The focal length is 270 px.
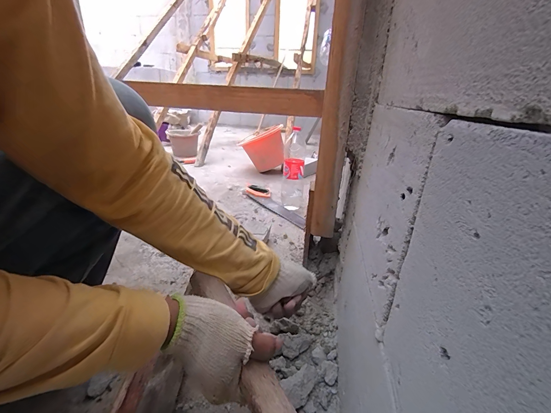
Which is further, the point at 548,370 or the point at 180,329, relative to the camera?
the point at 180,329

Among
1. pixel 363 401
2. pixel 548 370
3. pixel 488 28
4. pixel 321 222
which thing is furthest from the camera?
pixel 321 222

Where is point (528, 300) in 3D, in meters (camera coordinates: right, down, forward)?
(0.086, 0.032, 0.093)

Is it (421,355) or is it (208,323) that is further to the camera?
(208,323)

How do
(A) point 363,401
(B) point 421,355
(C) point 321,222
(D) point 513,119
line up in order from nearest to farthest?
(D) point 513,119 < (B) point 421,355 < (A) point 363,401 < (C) point 321,222

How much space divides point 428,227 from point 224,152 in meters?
2.091

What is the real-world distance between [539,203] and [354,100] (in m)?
0.455

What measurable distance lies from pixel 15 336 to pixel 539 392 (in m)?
0.276

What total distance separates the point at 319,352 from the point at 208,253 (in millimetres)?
287

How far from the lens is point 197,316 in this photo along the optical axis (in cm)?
27.7

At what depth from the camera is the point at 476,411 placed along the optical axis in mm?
112

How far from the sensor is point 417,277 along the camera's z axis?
0.193 metres

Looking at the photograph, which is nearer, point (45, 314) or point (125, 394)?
point (45, 314)

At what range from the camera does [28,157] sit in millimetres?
232

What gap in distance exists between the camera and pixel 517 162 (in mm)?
106

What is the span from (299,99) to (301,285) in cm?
41.3

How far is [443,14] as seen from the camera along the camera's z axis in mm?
193

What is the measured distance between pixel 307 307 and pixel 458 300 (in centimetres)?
49.2

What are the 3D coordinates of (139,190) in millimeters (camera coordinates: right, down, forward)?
(-143, -17, 288)

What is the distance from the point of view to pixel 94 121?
0.233m

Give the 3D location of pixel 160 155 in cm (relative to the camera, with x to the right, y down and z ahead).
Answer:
(-13.0, -5.8, 31.1)

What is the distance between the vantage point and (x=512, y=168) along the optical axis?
10.9 cm

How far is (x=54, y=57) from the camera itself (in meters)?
0.195
